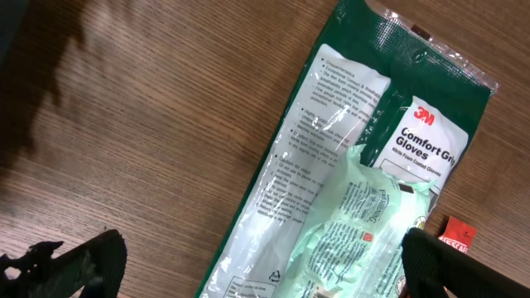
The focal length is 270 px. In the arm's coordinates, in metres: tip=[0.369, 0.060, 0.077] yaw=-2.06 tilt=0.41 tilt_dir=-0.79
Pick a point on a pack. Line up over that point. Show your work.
Pack: at (379, 69)
Spot straight below the gripper: (247, 191)
Gap right in the picture ~ 0.090 m
Gap up in the picture ~ 0.084 m
Picture right, in the arm's axes = (cos(yaw), sin(yaw)) = (cos(-2.06), sin(-2.06)) = (-0.470, -0.883)
Picture up, in the arm's axes = (-sin(yaw), cos(yaw)) = (0.883, -0.470)
Move = gap right * picture right + gap up * picture up = 0.090 * (-0.470, -0.883) + 0.084 * (0.883, -0.470) = (0.032, -0.119) m
Goal = tip + move = (0.369, 0.060) + (0.032, -0.119) = (0.401, -0.059) m
Distance to move = sqrt(0.032**2 + (-0.119)**2) = 0.123 m
Lined up before the move (within 0.02 m)? 0.123 >= 0.02, so no
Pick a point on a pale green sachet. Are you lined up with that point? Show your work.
Pale green sachet: at (368, 206)
Spot straight below the gripper: (247, 191)
Gap right in the picture ~ 0.065 m
Gap up in the picture ~ -0.001 m
Picture right, in the arm's axes = (cos(yaw), sin(yaw)) = (cos(-2.06), sin(-2.06)) = (-0.470, -0.883)
Picture up, in the arm's axes = (-sin(yaw), cos(yaw)) = (0.883, -0.470)
Move = gap right * picture right + gap up * picture up = 0.065 * (-0.470, -0.883) + (-0.001) * (0.883, -0.470) = (-0.031, -0.057) m
Goal = tip + move = (0.369, 0.060) + (-0.031, -0.057) = (0.338, 0.003) m
Distance to move = sqrt((-0.031)**2 + (-0.057)**2) = 0.065 m
Lined up (within 0.02 m)? 0.065 >= 0.02, so no
